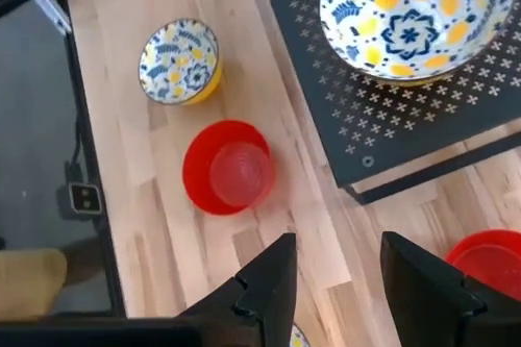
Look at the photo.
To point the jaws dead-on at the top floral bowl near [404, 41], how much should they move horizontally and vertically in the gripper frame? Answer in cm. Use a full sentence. The sideways and vertical offset from the gripper's axis to the top floral bowl near [404, 41] is 6.1 centimeters to the right and 7.2 centimeters up.
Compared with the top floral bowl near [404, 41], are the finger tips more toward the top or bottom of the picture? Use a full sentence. The finger tips are nearer the bottom of the picture than the top floral bowl near [404, 41].
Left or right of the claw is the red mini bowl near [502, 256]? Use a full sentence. From the hand's current position, the red mini bowl near [502, 256] is to the right.
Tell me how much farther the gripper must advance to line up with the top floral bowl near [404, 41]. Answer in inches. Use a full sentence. To be level with the top floral bowl near [404, 41], the gripper must still advance 7.3 inches.
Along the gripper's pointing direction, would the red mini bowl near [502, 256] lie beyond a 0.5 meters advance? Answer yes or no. No
